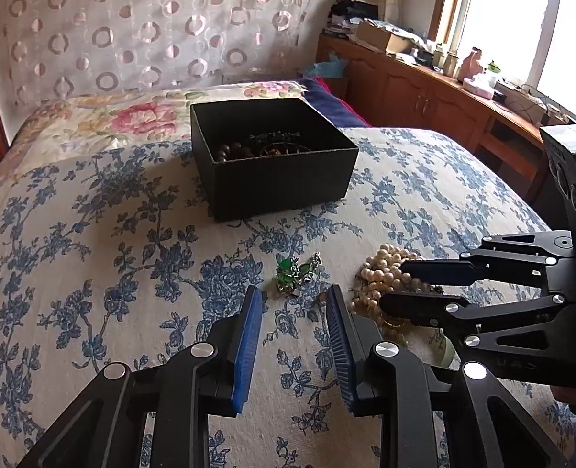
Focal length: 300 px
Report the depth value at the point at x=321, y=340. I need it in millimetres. approximately 177 millimetres
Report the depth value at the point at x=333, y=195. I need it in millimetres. approximately 272 millimetres
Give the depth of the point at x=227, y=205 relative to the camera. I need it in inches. approximately 9 inches
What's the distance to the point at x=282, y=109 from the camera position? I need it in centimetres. approximately 32 centimetres
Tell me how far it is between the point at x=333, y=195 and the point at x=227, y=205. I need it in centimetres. approximately 10 centimetres
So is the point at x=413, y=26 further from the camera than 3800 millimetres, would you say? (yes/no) no
